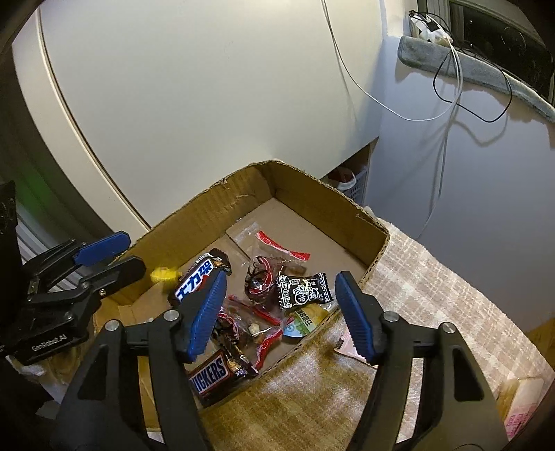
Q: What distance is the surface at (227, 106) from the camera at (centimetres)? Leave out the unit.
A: 25.1
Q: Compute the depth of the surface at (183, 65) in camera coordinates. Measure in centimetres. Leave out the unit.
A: 18.1
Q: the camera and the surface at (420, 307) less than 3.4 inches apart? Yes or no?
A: No
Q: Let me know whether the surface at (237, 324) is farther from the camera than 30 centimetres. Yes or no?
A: No
